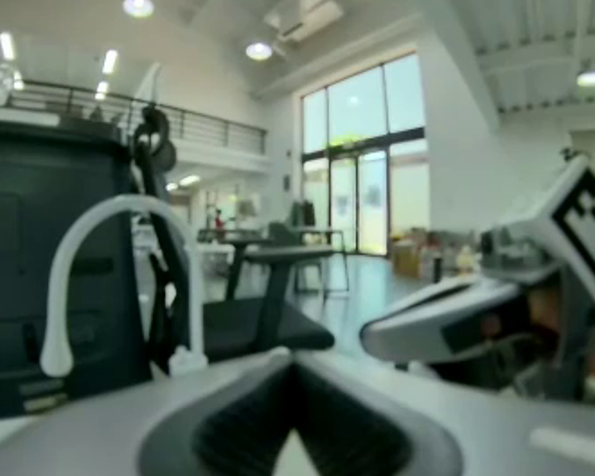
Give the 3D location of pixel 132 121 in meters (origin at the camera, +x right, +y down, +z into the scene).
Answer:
(-3.512, -2.474, 4.921)

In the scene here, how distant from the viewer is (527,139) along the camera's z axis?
10.825ft

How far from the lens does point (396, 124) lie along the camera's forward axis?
5041 mm

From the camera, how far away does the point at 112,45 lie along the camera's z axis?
403.0 cm

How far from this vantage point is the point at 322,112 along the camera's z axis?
243.91 inches

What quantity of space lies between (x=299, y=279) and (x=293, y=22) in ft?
15.457

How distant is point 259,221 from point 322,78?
3886 millimetres

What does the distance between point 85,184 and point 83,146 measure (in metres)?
0.085

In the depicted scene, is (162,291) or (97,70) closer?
(162,291)

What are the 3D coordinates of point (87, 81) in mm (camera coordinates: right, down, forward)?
(-4141, -3066, 4038)

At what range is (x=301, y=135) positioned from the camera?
6.578 m

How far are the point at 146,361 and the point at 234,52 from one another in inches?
291.77

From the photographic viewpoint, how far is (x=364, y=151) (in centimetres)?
552.7

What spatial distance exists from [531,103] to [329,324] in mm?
4332

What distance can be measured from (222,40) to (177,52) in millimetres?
1254

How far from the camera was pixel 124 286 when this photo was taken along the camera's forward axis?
598mm

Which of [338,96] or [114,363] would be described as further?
[338,96]

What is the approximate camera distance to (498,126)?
351.6 cm

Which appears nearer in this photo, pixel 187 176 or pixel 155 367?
pixel 155 367

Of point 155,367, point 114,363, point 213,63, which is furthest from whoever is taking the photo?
point 213,63

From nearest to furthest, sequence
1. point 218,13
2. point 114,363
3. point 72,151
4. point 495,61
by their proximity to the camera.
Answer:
1. point 72,151
2. point 114,363
3. point 495,61
4. point 218,13

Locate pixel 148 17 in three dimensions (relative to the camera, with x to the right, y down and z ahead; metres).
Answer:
(-3.161, -4.706, 4.304)

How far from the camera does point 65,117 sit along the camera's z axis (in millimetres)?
406
